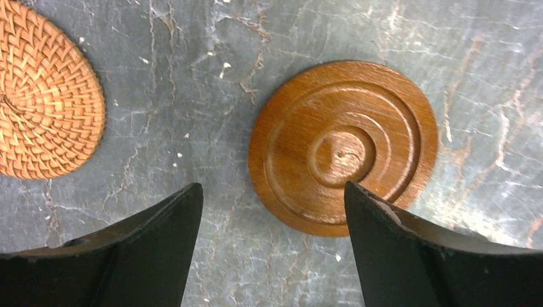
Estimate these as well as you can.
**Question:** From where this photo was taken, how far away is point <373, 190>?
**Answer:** Around 17.1 cm.

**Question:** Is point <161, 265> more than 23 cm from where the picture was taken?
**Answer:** Nope.

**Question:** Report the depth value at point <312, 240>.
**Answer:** Around 19.4 cm.

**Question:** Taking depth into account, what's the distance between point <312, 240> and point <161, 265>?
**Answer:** Around 12.1 cm.

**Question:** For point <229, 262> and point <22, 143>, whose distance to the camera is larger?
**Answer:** Point <229, 262>.

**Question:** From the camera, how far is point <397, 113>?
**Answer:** Around 15.2 cm.

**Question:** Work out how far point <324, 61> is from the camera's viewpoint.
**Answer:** Around 14.9 cm.

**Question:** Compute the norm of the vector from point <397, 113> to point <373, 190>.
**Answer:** Around 4.9 cm.

